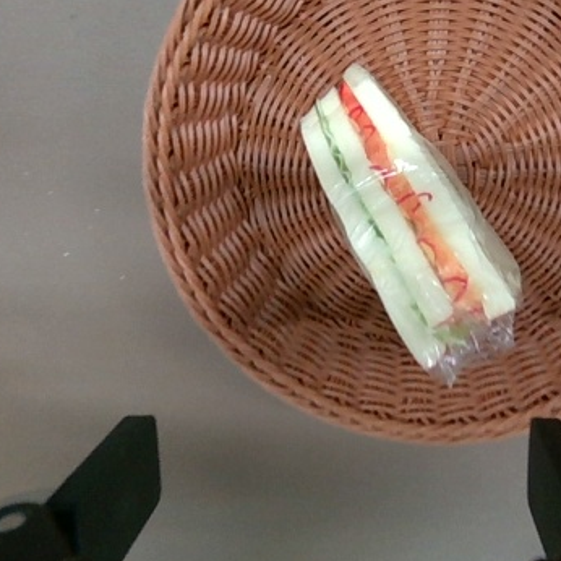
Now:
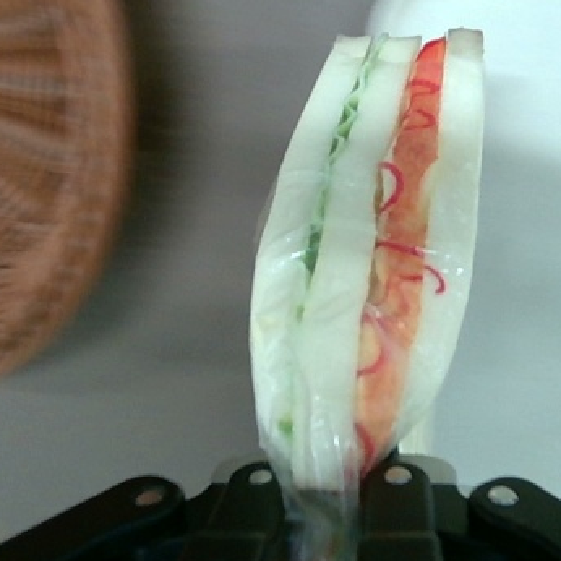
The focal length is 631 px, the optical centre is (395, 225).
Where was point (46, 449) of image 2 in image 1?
hidden
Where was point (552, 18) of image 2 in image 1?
out of view
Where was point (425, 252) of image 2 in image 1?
out of view
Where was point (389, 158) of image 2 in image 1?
out of view
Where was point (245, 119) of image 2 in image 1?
out of view
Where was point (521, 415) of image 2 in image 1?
out of view
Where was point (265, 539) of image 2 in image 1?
on the gripper
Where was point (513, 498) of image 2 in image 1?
on the gripper
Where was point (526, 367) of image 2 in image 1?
out of view
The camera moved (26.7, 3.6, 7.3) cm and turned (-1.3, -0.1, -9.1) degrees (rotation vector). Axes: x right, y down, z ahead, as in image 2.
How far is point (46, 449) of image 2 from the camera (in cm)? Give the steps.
Match in image 1: hidden, so can't triangulate
Depth ≈ 33.7 cm
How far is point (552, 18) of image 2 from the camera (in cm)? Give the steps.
Match in image 1: out of view, so can't triangulate
Depth ≈ 25.3 cm
